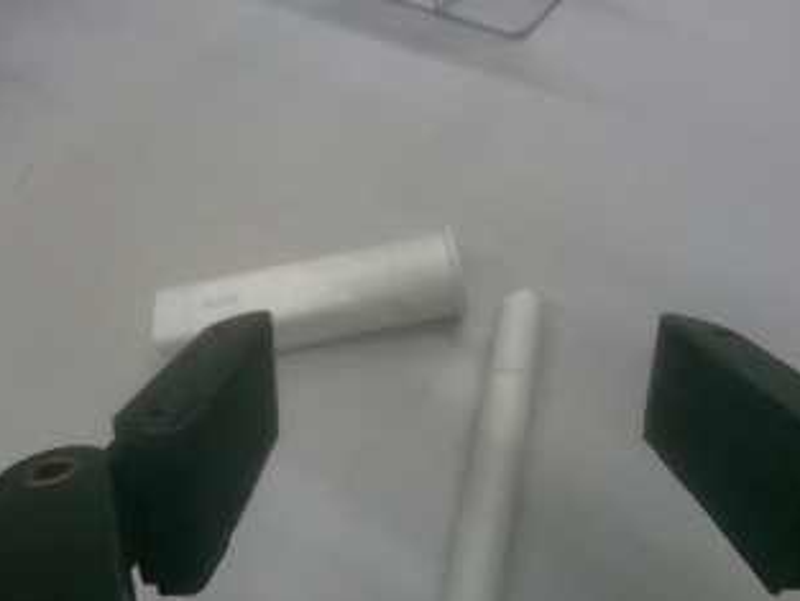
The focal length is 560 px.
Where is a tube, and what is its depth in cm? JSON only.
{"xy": [310, 297], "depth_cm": 15.3}
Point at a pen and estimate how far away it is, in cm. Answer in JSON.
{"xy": [497, 433], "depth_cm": 14.8}
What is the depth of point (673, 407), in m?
0.091
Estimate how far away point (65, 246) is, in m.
0.202
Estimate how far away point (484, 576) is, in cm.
13.3
